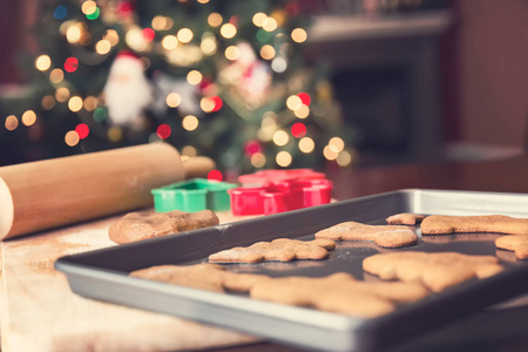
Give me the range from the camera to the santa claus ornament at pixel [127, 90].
Somewhere near 189.5 centimetres.
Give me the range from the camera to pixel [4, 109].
Somewhere near 193.3 centimetres.
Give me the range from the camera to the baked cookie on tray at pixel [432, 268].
Somewhere near 65.9 centimetres.
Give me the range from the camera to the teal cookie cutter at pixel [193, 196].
Somewhere near 94.9 centimetres.
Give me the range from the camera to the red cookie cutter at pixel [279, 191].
Somewhere near 95.0 centimetres.
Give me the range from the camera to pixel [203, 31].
Somewhere near 195.3 centimetres.
